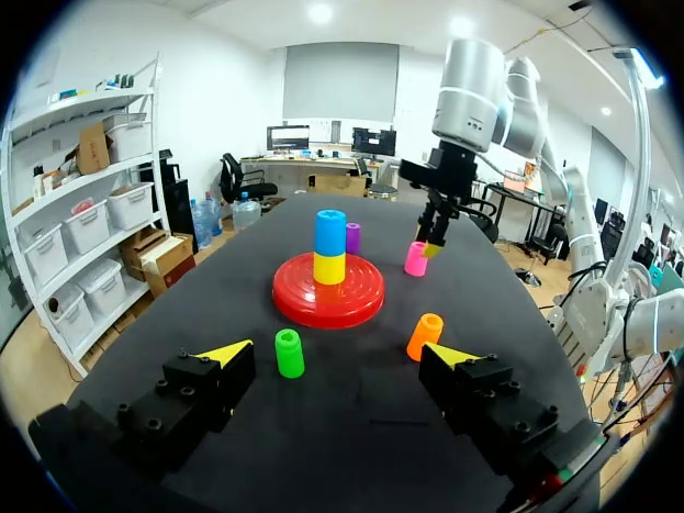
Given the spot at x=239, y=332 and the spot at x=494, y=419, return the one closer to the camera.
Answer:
In the comparison between the spot at x=239, y=332 and the spot at x=494, y=419, the closer to the camera is the spot at x=494, y=419.
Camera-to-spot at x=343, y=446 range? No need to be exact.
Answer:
The distance from the camera to the spot at x=343, y=446 comes out to 15 centimetres.
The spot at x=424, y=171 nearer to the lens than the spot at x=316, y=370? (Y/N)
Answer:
N
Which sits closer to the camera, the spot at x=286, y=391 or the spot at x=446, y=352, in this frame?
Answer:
Weighing the spot at x=286, y=391 against the spot at x=446, y=352 for camera distance, the nearer is the spot at x=446, y=352.
